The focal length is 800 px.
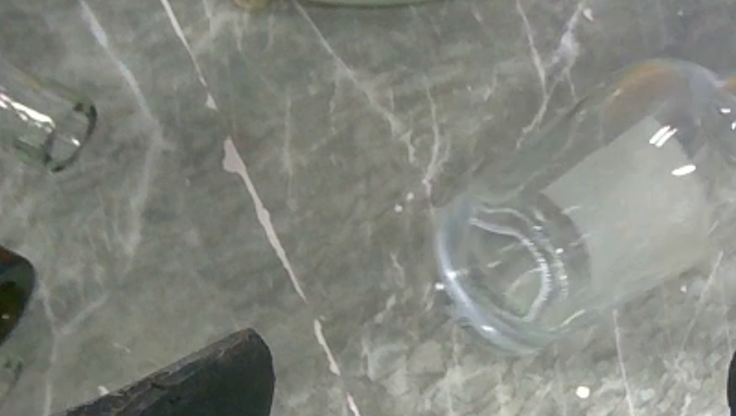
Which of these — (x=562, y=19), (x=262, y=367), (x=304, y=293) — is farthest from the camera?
(x=562, y=19)

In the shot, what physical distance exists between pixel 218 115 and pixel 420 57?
0.416 ft

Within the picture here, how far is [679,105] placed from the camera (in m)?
0.314

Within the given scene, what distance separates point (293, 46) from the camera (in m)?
0.491

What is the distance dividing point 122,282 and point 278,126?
119 mm

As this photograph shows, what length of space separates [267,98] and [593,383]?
0.244 m

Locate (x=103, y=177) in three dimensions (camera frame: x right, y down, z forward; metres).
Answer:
(-0.131, -0.015, 0.439)

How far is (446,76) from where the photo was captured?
50.0cm

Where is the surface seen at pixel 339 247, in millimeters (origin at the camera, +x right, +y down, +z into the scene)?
(-14, 22, 440)

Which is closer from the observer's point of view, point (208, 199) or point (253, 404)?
point (253, 404)

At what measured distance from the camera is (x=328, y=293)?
428 millimetres

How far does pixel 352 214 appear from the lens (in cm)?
45.0

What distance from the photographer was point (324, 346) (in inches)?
16.34

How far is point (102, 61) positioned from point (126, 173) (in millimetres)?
69

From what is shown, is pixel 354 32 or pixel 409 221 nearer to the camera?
pixel 409 221

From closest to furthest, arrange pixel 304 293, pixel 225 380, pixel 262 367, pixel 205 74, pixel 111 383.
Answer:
pixel 225 380
pixel 262 367
pixel 111 383
pixel 304 293
pixel 205 74

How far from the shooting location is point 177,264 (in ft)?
1.390

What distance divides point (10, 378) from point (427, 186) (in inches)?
8.88

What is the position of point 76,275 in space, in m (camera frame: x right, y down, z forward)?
(-0.137, 0.033, 0.415)

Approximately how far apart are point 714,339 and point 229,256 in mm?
282

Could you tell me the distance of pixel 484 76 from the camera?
0.505m

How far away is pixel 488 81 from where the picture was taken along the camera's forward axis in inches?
19.80

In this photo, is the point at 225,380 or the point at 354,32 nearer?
the point at 225,380
